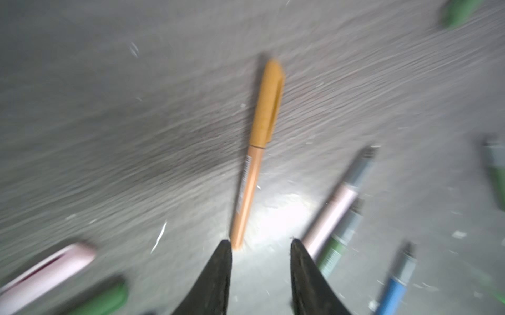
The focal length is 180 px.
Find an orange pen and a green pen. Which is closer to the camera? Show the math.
Orange pen: pixel (272, 82), depth ≈ 12.5 cm
Green pen: pixel (335, 246), depth ≈ 16.6 cm
Depths: 12.5 < 16.6
Answer: orange pen
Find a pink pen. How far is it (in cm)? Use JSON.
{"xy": [65, 263], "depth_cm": 11.5}
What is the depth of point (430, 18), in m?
0.162
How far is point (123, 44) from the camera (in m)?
0.111
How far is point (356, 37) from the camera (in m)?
0.147
